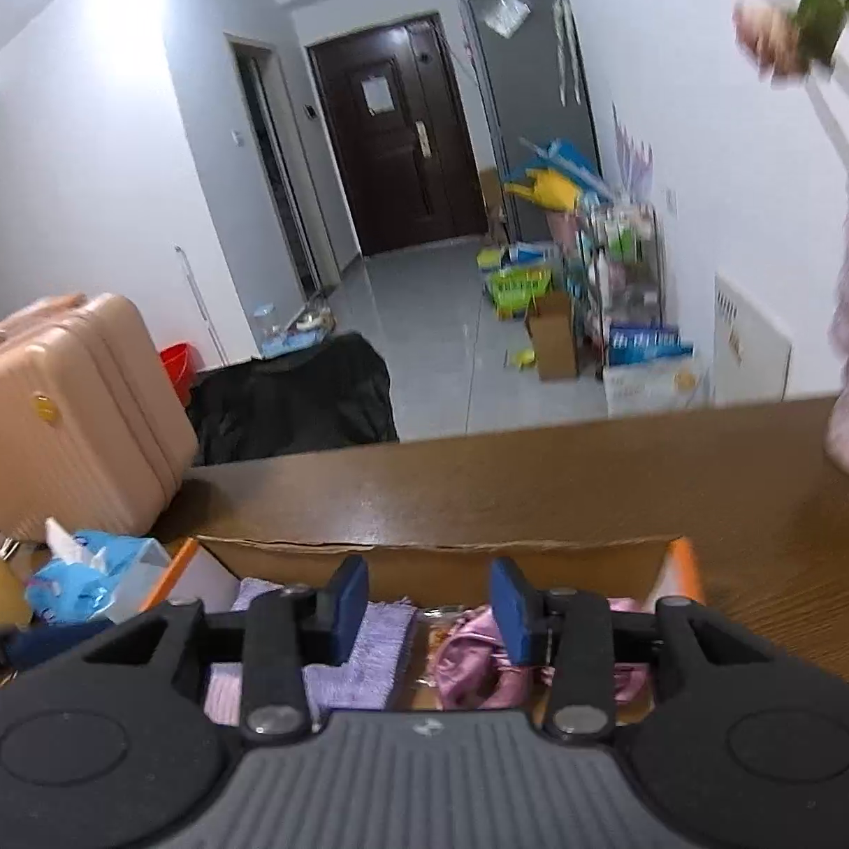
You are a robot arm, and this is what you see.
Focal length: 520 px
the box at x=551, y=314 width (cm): 17
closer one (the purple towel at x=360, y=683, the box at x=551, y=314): purple towel
